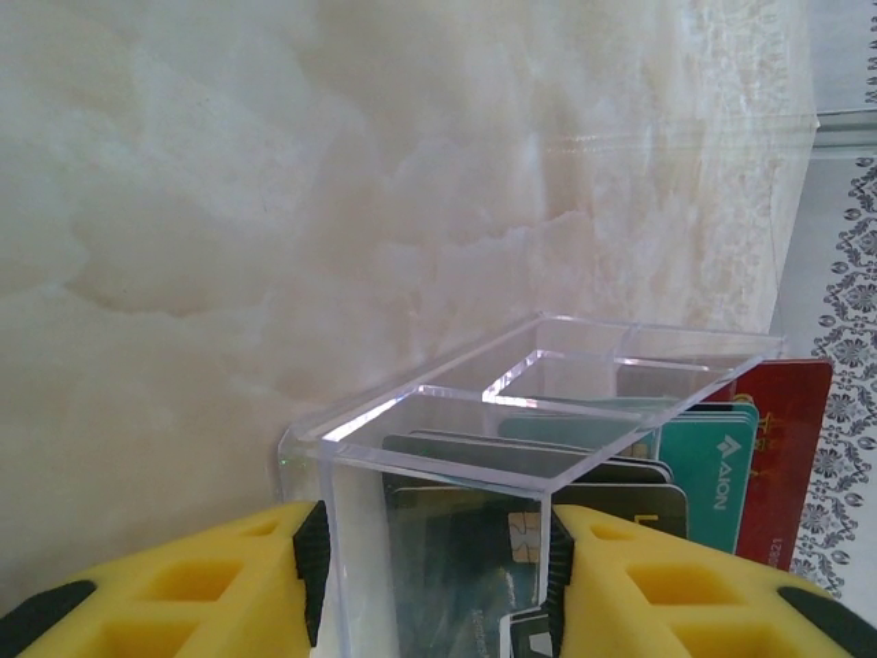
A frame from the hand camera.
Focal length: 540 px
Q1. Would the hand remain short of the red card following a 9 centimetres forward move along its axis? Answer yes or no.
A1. No

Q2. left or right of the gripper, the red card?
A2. Right

